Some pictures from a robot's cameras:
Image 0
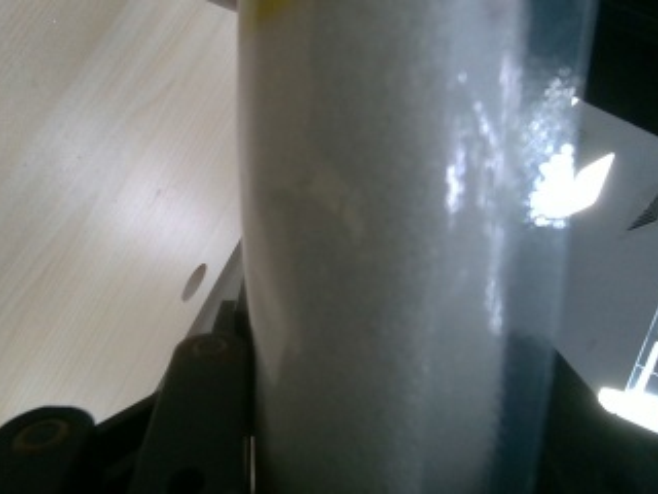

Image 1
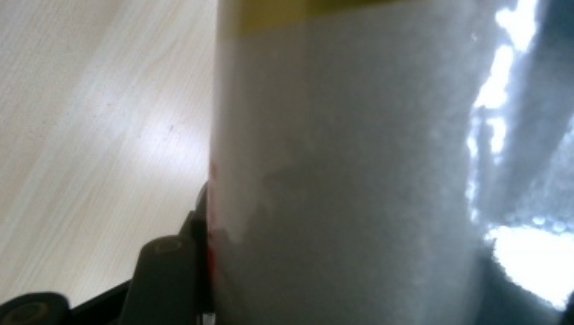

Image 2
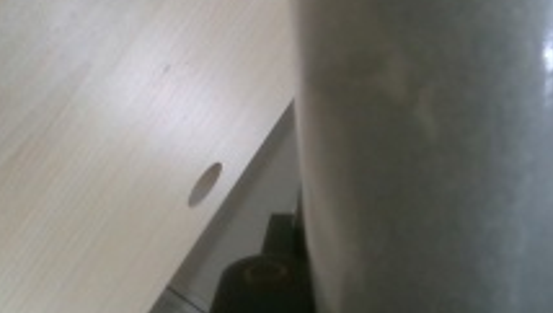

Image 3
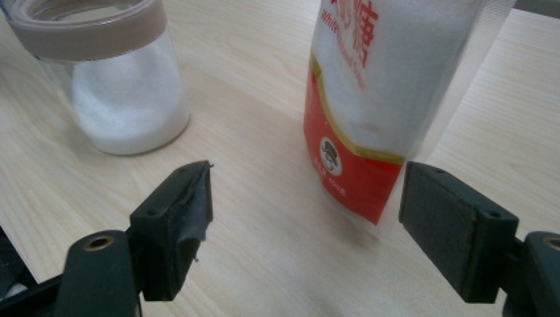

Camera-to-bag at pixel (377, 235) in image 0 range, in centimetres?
5.8 centimetres.
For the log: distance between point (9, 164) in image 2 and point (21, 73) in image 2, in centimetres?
5.1 centimetres.
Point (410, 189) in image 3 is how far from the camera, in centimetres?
9.4 centimetres.
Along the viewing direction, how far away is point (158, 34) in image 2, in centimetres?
34.6 centimetres.
